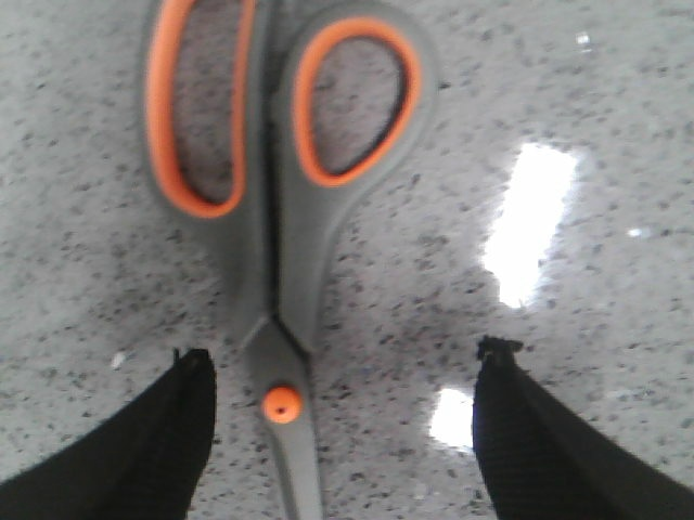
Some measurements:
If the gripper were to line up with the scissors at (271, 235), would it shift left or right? Left
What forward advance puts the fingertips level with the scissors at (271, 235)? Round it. ~4 centimeters
